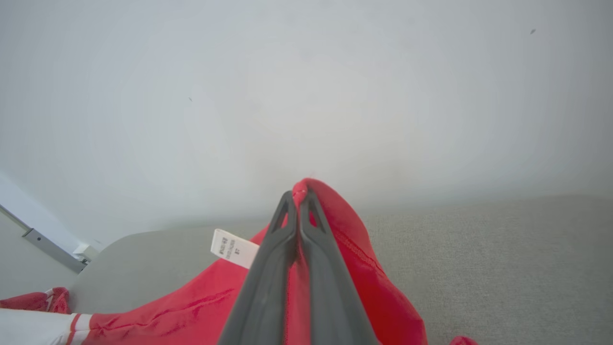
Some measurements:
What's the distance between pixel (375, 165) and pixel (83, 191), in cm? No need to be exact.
About 94 cm apart.

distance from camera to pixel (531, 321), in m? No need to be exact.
Depth: 0.22 m.

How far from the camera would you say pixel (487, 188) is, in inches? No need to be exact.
The camera is 19 in from pixel (487, 188).

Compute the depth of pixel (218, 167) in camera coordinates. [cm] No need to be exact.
59 cm, roughly.

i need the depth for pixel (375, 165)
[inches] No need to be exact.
Pixel (375, 165) sits about 20 in away.

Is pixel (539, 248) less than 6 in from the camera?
no

